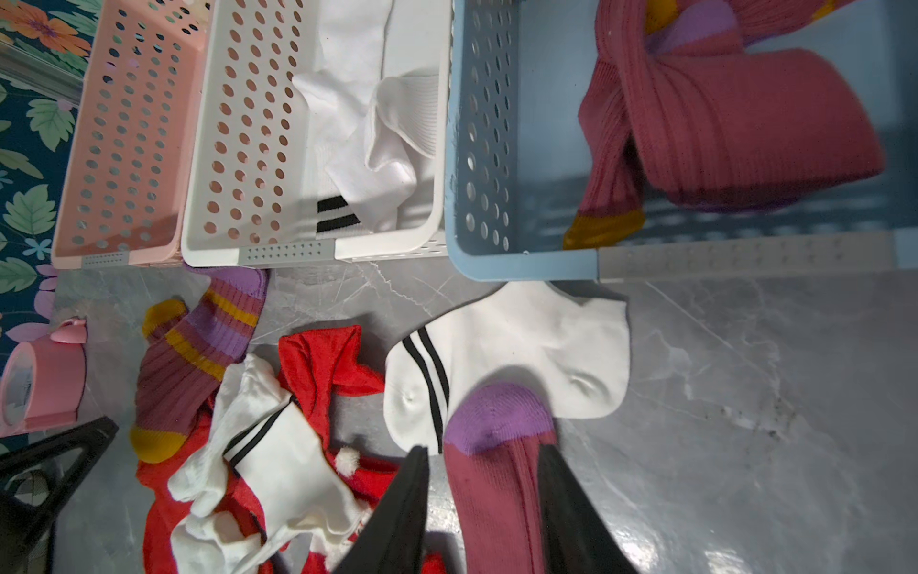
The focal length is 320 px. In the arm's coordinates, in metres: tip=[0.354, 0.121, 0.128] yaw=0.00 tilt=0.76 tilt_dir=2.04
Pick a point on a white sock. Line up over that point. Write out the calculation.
White sock: at (540, 339)
Going straight down, the gripper lands at: (548, 403)
Gap right in the image ≈ -0.003 m
Gap up in the image ≈ 0.036 m
Image right, in the arm's axes = (cos(yaw), sin(yaw)) = (cos(0.00), sin(0.00)) = (1.000, 0.000)
Image up, in the arm's axes = (-sin(yaw), cos(yaw)) = (0.000, 1.000)
Move = gap right * image right + gap up * image up = -0.003 * (1.000, 0.000) + 0.036 * (0.000, 1.000) = (-0.003, 0.036) m
New position = tip + move = (0.354, 0.121) + (-0.003, 0.036) = (0.351, 0.157) m
Distance to move = sqrt((-0.003)^2 + 0.036^2) = 0.036 m
Lined up before the move (within 0.02 m)? 0.036 >= 0.02, so no
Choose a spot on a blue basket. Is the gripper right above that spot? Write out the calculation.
Blue basket: at (524, 46)
Going straight down, the gripper lands at: (548, 403)
Gap right in the image ≈ -0.007 m
Gap up in the image ≈ 0.234 m
Image right, in the arm's axes = (cos(yaw), sin(yaw)) = (cos(0.00), sin(0.00)) = (1.000, 0.000)
Image up, in the arm's axes = (-sin(yaw), cos(yaw)) = (0.000, 1.000)
Move = gap right * image right + gap up * image up = -0.007 * (1.000, 0.000) + 0.234 * (0.000, 1.000) = (-0.007, 0.234) m
New position = tip + move = (0.354, 0.121) + (-0.007, 0.234) = (0.347, 0.355) m
Distance to move = sqrt((-0.007)^2 + 0.234^2) = 0.234 m
Lined up (within 0.02 m)? 0.234 >= 0.02, so no
